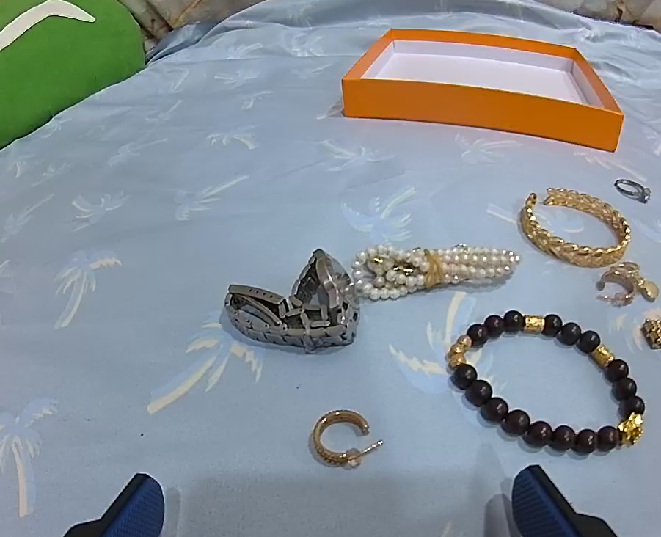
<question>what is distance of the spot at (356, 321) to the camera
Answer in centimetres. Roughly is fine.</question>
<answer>16 centimetres</answer>
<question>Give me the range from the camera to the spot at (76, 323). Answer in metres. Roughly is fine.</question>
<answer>0.18 metres</answer>
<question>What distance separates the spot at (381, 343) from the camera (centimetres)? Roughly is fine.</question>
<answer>16 centimetres</answer>
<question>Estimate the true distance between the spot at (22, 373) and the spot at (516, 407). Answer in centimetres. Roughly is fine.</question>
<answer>20 centimetres</answer>
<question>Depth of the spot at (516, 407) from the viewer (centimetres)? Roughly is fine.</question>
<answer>13 centimetres</answer>
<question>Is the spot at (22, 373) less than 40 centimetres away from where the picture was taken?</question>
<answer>yes</answer>
